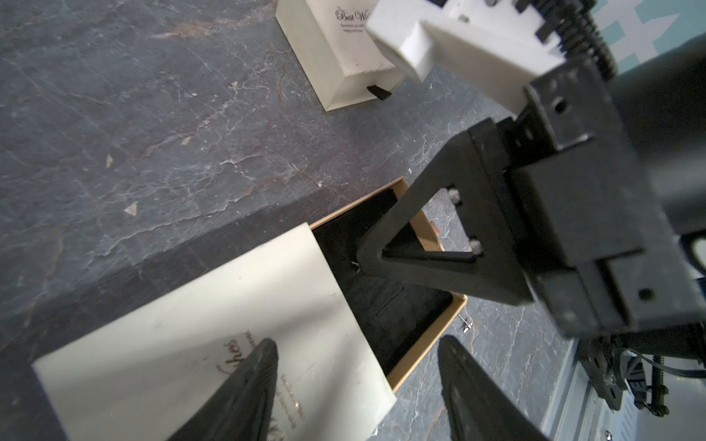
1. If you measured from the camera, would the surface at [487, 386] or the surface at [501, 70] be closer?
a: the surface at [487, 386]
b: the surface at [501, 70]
a
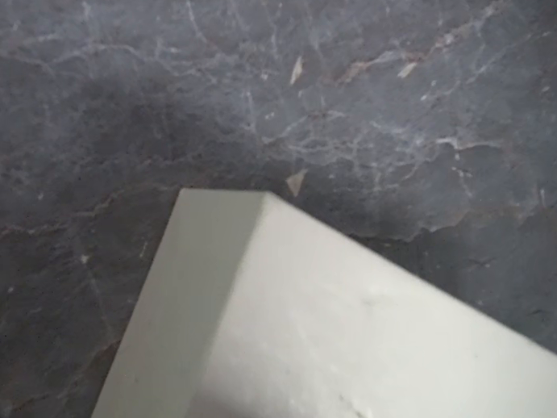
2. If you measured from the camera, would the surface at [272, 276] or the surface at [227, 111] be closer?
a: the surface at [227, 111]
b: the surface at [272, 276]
b
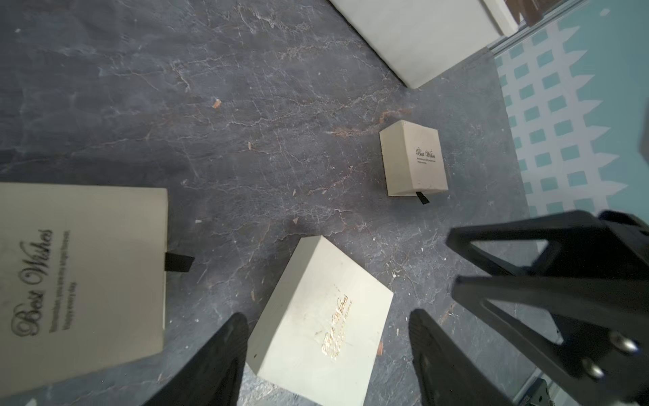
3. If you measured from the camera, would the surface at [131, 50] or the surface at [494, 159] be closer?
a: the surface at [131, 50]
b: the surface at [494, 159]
a
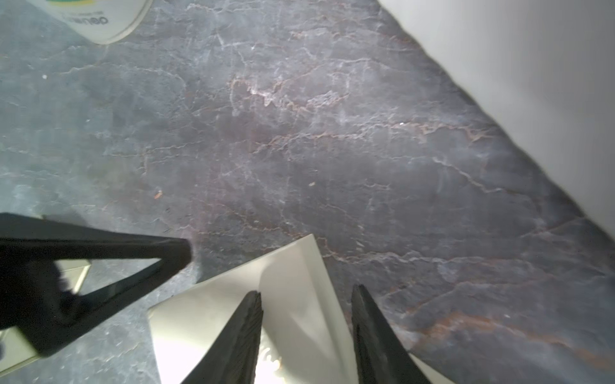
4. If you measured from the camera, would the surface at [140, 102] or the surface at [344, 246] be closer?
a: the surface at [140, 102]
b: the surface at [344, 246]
b
